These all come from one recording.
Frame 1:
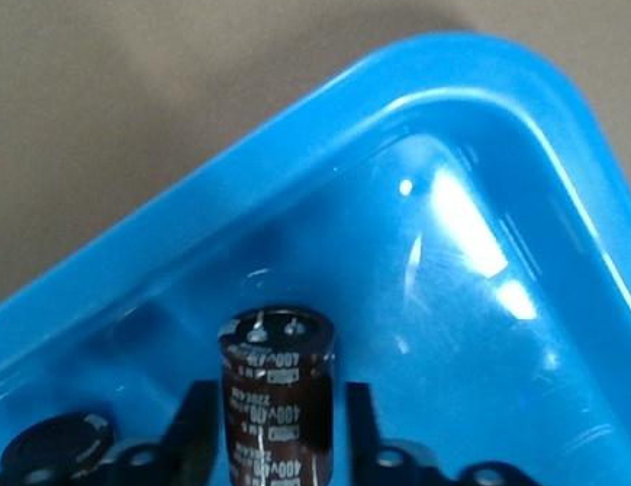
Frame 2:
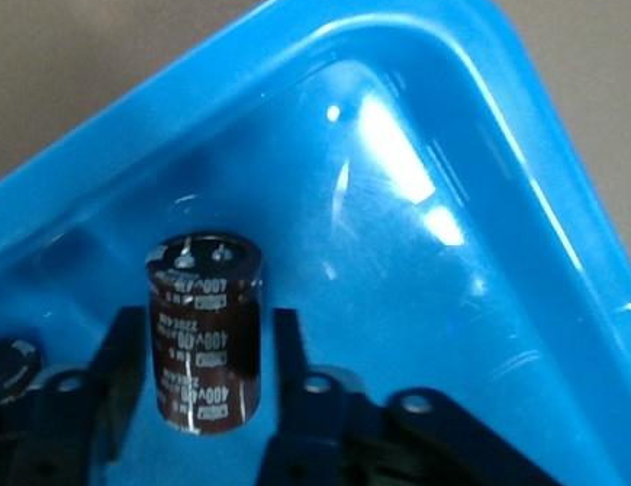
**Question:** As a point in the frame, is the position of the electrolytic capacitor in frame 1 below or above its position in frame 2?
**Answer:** below

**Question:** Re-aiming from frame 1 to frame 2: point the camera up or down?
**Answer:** down

